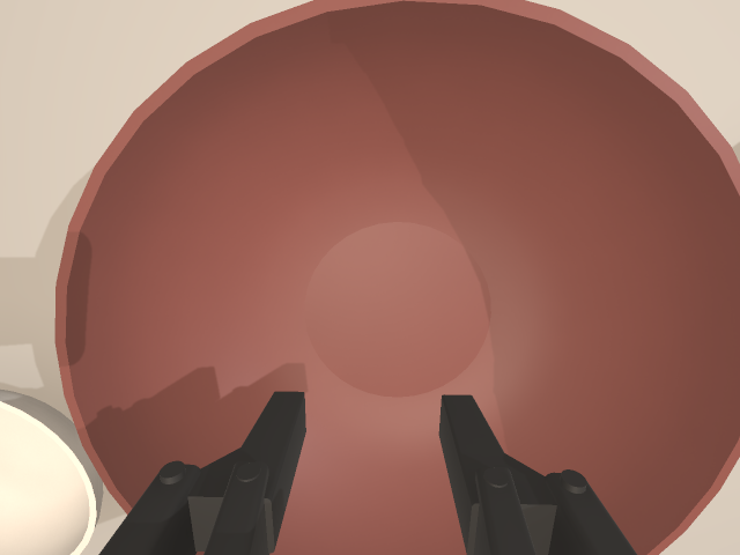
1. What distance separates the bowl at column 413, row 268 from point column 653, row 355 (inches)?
I get 3.6 in.
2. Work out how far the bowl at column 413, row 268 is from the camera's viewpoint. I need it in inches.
I'd say 6.5 in.
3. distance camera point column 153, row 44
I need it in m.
Depth: 0.148 m.
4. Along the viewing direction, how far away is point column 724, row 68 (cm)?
Depth: 14.5 cm.
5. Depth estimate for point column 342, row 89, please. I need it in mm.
Looks like 119 mm.
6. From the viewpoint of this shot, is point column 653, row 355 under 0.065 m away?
no
